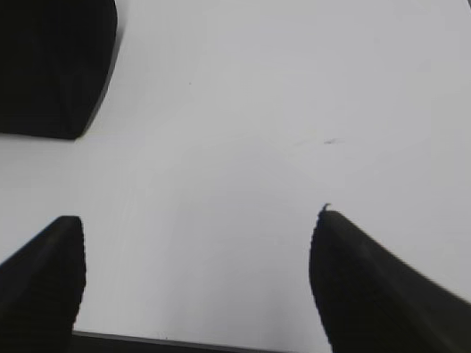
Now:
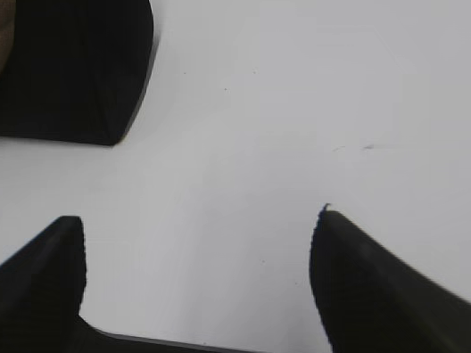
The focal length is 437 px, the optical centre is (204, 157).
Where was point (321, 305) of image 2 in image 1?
on the gripper
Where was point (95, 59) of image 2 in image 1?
[55, 50]
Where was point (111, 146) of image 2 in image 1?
[73, 140]
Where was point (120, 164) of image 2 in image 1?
[82, 159]
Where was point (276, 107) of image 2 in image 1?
[240, 102]
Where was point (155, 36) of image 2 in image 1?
[119, 29]
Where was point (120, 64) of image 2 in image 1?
[82, 56]
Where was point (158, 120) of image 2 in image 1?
[121, 114]
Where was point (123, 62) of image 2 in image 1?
[85, 54]
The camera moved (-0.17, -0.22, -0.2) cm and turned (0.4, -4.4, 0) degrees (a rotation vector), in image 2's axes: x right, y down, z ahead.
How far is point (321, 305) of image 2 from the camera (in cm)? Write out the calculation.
Same point in image 1: it moves with the camera, so can't triangulate
Depth by eye: about 11.4 cm
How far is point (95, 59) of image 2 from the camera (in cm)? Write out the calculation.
Same point in image 1: (55, 50)
Lens distortion: small
Corrected for the turn = (55, 50) rotated by (-0.4, 4.4, 0) degrees = (92, 56)
Disparity in x = 92 - 95 = -3 px, too small to triangulate
Depth by eye: about 34.9 cm
